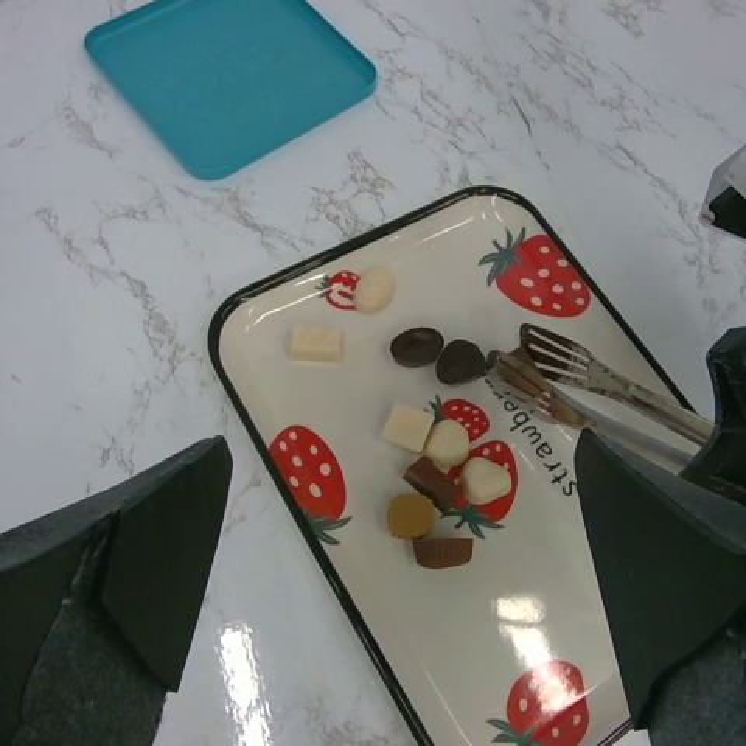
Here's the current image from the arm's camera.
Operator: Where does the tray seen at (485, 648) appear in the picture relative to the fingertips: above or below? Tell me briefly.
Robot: In the picture, the tray seen at (485, 648) is below the fingertips.
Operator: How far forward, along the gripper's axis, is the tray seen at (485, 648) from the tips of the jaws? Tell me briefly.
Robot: Roughly 2.3 cm.
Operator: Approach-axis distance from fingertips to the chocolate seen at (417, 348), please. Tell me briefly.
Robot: 19.1 cm in the pointing direction.
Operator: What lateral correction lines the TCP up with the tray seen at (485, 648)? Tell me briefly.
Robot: 4.8 cm right or so.
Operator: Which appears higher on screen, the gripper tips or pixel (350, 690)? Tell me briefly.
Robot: In the frame, the gripper tips appear higher than pixel (350, 690).
